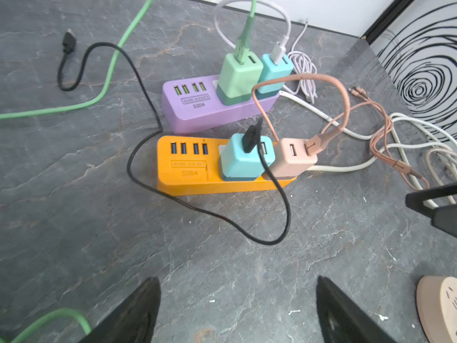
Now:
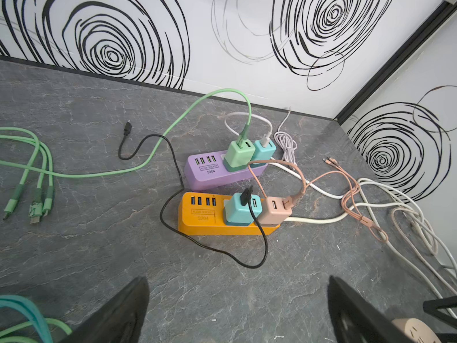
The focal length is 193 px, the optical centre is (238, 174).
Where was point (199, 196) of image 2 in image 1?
[183, 142]
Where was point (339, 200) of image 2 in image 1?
[367, 142]
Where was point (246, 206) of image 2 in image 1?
[252, 153]
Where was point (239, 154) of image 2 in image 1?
[239, 74]
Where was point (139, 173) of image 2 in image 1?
[94, 111]
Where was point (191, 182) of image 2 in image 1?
[171, 122]
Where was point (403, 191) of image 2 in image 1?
[442, 128]
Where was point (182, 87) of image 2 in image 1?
out of view
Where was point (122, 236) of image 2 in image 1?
[75, 202]
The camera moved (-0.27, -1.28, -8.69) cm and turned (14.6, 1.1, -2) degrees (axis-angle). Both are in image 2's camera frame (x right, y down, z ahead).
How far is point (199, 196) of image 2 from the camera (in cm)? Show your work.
Match in image 1: (183, 142)
Lens distortion: small
Without the rotation = (183, 142) rotated by (-14.6, -1.1, 2) degrees = (180, 190)
Shift in x = 180 − 199 = -19 px
Pixels from centre = 180 − 238 = -58 px
Depth = (focal length × move right − pixels from centre × move ahead) ÷ shift = (193 × (-0.27) − (-58) × (-8.69)) ÷ (-19) = (-52.11 − 504.02) ÷ (-19) = -556.13 ÷ (-19) = 29.3 cm
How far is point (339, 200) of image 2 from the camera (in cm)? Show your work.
Match in image 1: (367, 142)
Lens distortion: small
Without the rotation = (367, 142) rotated by (-14.6, -1.1, 2) degrees = (361, 196)
Shift in x = 361 − 339 = 22 px
Pixels from centre = 361 − 238 = 123 px
Depth = (focal length × move right − pixels from centre × move ahead) ÷ shift = (193 × (-0.27) − 123 × (-8.69)) ÷ 22 = (-52.11 − (-1068.87)) ÷ 22 = 1016.76 ÷ 22 = 46.2 cm
